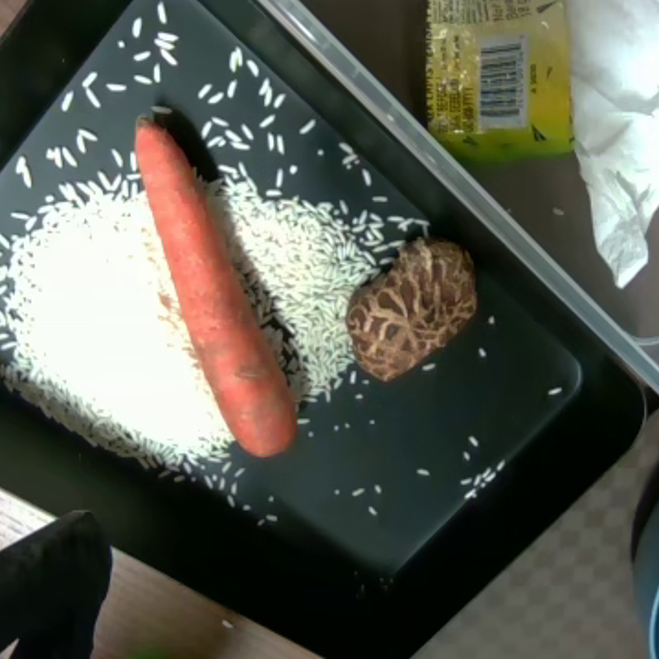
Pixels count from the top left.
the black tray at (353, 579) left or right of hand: left
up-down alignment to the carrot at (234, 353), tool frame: down by 35 millimeters
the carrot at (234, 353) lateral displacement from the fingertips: left by 59 millimeters
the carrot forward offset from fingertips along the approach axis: 128 millimeters
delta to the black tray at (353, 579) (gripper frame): left by 19 millimeters / down by 180 millimeters / forward by 150 millimeters
